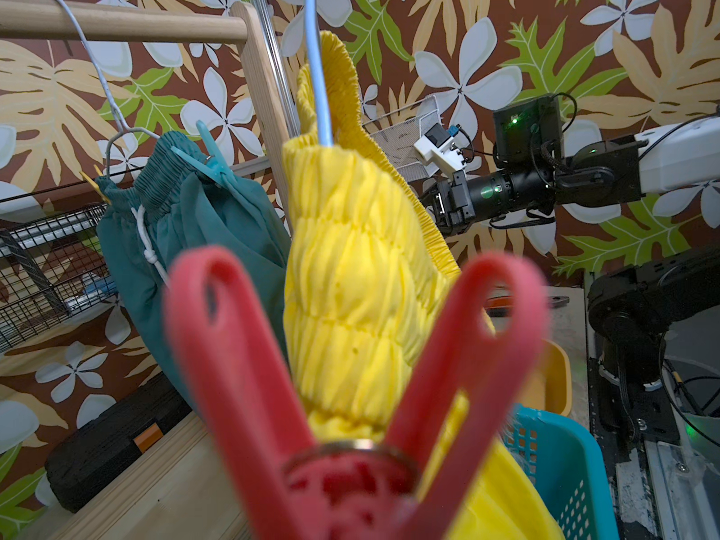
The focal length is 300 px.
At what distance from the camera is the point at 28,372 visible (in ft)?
1.546

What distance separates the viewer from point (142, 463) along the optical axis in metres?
0.451

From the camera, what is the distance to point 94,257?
532 millimetres

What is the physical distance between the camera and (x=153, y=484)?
0.459 meters

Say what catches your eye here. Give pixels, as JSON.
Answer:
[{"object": "yellow shorts", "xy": [348, 281]}, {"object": "light-blue clothespin", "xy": [213, 160]}, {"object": "red clothespin", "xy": [241, 350]}]

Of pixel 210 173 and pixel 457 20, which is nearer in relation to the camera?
pixel 210 173

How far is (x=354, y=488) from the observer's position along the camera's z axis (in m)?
0.070

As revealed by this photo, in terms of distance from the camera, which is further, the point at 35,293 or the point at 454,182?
the point at 35,293

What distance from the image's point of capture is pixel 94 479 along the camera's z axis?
43.7 centimetres

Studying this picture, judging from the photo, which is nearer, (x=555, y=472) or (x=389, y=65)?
(x=555, y=472)

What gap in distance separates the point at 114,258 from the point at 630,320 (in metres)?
0.667

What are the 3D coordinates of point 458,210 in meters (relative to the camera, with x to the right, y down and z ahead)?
(0.126, -0.072, 0.398)

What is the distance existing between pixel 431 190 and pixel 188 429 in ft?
1.761

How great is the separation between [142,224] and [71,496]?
0.414 metres

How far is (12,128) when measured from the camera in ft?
1.444

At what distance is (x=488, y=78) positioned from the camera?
63.4cm

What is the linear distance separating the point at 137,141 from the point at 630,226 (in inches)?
39.30

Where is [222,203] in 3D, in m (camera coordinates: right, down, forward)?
(-0.119, -0.053, 0.255)
